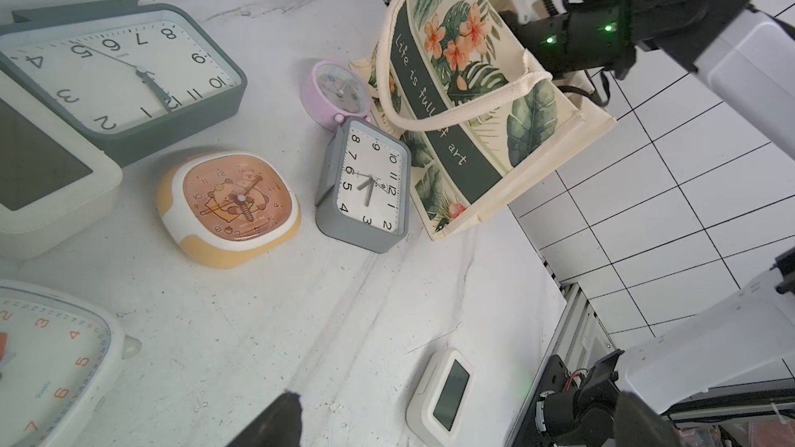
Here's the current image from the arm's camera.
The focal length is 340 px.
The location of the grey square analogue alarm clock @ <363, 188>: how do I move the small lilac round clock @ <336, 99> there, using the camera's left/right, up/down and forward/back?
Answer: 4.3 cm right, 10.8 cm down, 3.5 cm back
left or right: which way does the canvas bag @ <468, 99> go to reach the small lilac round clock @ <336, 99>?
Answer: left
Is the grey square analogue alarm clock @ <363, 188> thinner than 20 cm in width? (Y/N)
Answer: Y
